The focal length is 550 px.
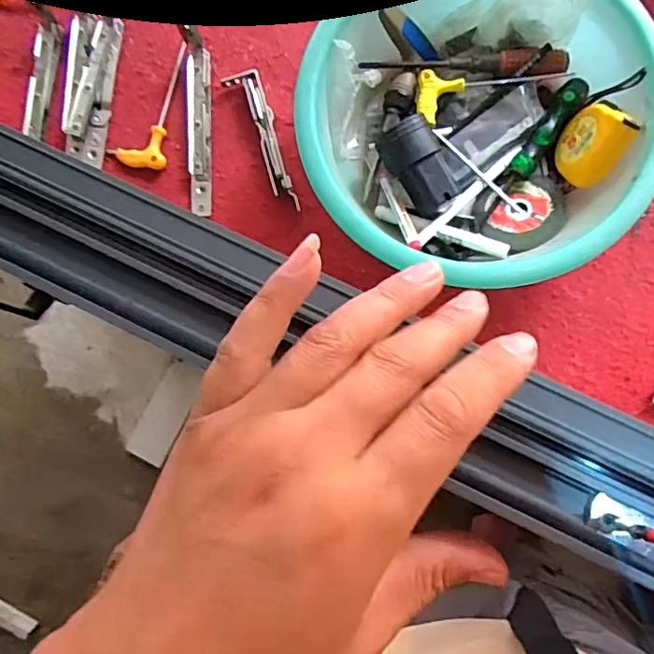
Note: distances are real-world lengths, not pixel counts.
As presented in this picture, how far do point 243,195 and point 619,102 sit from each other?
1.227 feet

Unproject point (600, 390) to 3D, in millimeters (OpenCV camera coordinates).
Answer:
(268, 63, 544)

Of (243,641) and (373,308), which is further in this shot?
(373,308)

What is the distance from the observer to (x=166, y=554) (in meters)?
0.180

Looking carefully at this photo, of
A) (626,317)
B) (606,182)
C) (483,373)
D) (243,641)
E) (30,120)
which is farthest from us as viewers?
(30,120)

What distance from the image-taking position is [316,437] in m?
0.181

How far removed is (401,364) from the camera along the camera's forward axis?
193 millimetres

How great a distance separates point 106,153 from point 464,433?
0.564 meters

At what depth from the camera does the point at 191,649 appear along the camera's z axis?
17.1cm

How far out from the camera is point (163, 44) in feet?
2.056

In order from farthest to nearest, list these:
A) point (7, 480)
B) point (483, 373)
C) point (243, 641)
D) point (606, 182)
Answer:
point (7, 480), point (606, 182), point (483, 373), point (243, 641)

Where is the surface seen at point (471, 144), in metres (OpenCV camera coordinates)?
(0.145, -0.184, 0.557)

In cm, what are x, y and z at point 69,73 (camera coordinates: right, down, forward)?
(-28.7, -28.3, 61.8)

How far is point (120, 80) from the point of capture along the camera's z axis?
0.621 meters

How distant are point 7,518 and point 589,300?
66.47 inches

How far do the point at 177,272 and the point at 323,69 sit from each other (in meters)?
0.339

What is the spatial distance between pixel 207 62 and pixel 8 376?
133.1 cm

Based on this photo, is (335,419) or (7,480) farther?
(7,480)

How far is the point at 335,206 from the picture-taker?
48.3 cm

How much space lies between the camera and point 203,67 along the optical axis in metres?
0.606

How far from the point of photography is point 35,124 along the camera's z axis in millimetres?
611

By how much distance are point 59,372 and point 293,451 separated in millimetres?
1439

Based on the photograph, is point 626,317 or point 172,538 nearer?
point 172,538
